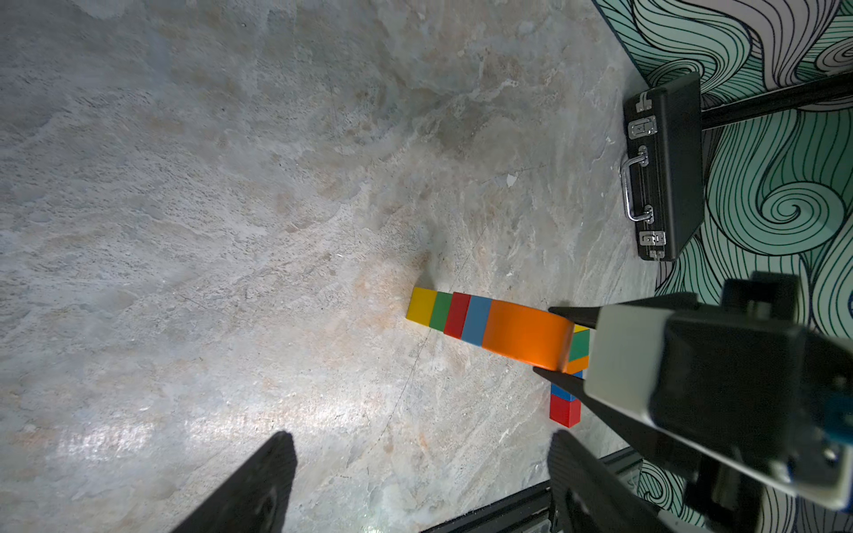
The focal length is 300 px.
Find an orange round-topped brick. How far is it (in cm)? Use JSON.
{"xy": [526, 334], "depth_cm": 18.7}
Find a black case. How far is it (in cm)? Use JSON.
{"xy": [664, 171], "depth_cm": 53.5}
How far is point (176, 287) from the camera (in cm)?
19.6
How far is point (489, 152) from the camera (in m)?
0.356
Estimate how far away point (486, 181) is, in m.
0.357
